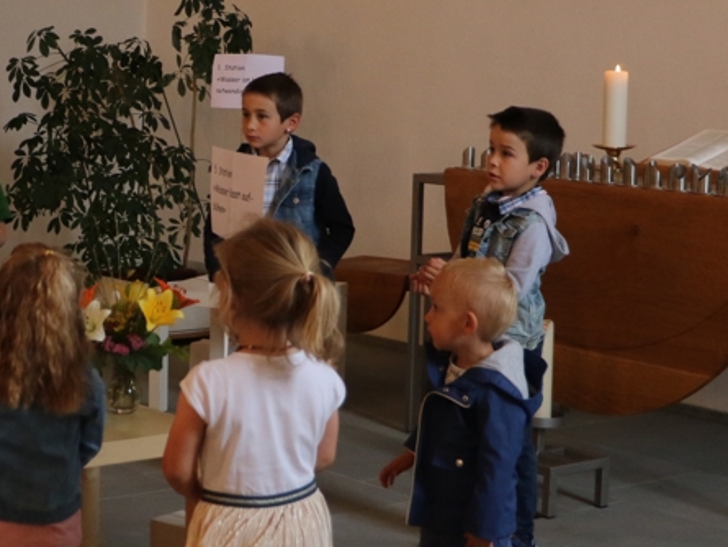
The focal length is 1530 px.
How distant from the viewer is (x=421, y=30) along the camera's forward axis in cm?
725

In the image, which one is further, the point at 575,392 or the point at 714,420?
the point at 714,420

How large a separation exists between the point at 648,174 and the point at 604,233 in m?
0.23

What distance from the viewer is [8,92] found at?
8515 mm

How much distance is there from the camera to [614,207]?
15.8 feet

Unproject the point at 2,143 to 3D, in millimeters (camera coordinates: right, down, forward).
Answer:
(-2040, -734, 8550)

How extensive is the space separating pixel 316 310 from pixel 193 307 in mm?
2409

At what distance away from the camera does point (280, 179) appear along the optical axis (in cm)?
449

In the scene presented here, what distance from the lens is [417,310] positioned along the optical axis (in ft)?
18.2

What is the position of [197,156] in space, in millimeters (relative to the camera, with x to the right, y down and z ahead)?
(-958, -671, 8742)

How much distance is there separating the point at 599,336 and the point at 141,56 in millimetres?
3752

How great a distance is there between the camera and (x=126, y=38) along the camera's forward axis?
8.97 m

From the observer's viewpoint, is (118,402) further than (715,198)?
No

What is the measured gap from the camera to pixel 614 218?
4.82 meters

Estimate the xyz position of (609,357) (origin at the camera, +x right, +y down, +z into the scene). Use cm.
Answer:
(76, 26, 481)

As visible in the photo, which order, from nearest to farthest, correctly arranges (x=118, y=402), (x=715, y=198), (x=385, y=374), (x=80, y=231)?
(x=118, y=402), (x=715, y=198), (x=385, y=374), (x=80, y=231)

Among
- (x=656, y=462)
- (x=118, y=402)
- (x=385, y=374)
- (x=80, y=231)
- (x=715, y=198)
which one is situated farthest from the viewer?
(x=80, y=231)

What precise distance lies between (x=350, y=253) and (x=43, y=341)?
17.1 feet

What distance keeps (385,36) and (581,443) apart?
2.67 meters

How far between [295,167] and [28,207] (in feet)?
11.3

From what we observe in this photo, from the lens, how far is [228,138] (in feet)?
27.7

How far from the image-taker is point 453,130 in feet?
23.3

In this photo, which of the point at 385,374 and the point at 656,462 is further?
the point at 385,374
